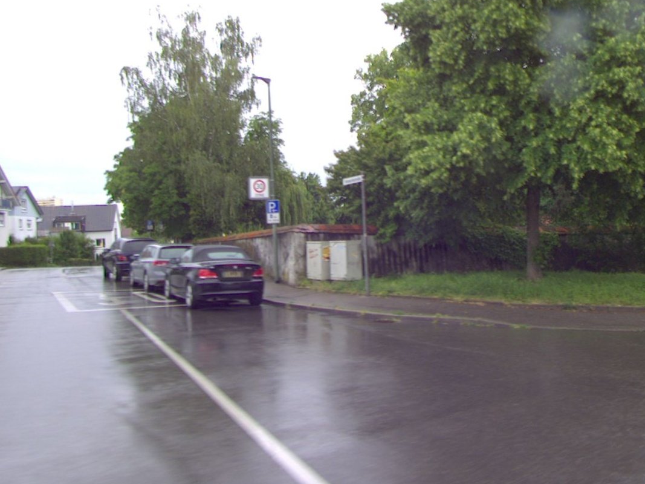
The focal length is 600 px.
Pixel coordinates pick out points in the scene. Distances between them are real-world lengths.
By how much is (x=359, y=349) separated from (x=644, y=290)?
6814mm

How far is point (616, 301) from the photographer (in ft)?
41.6

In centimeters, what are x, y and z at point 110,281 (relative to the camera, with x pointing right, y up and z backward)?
(-911, -162, -2575)

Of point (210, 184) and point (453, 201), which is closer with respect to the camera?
point (453, 201)

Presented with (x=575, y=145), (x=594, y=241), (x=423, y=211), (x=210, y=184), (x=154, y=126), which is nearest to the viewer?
(x=575, y=145)

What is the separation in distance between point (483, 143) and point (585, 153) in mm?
1937

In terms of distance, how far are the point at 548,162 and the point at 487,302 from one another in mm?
3102

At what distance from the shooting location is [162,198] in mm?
38852

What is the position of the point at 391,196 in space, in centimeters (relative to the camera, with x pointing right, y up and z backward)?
(214, 133, -1864)

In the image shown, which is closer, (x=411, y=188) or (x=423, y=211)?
(x=411, y=188)

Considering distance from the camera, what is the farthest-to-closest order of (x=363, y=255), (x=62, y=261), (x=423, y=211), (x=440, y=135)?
(x=62, y=261)
(x=363, y=255)
(x=423, y=211)
(x=440, y=135)

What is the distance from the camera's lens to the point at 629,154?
12019 mm

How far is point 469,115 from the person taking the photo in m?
12.5

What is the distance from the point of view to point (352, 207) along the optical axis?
17826mm

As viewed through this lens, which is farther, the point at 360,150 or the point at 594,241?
the point at 594,241

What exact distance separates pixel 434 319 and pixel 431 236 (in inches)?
255

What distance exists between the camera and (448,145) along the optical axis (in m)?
12.2

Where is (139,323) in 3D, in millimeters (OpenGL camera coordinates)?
(-3359, -1447, -10984)

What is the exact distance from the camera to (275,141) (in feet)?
138

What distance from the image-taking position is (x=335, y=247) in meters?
16.1

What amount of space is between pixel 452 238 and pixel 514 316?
6.71m

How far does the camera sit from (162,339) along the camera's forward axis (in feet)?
30.6

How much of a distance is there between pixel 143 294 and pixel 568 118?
12.0 meters
